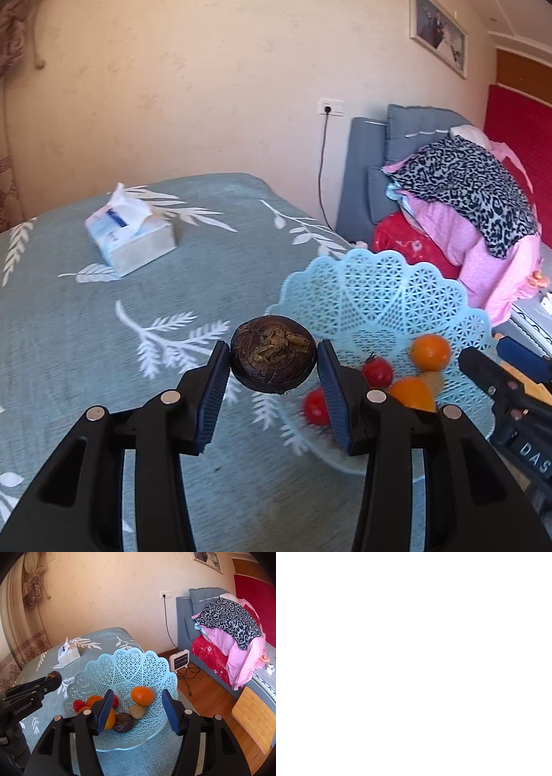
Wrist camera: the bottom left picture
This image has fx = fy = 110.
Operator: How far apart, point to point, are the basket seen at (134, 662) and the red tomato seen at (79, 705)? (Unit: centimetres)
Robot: Around 15.3 cm.
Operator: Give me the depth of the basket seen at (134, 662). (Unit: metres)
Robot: About 0.247 m.
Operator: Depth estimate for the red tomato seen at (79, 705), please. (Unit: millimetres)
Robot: About 165 mm from the camera.
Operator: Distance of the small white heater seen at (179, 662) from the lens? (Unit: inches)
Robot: Depth: 48.5 in.
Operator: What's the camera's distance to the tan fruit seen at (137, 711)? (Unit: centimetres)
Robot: Its depth is about 16.2 cm.
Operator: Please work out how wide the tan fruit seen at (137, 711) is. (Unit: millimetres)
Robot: Around 28 mm, I'd say.
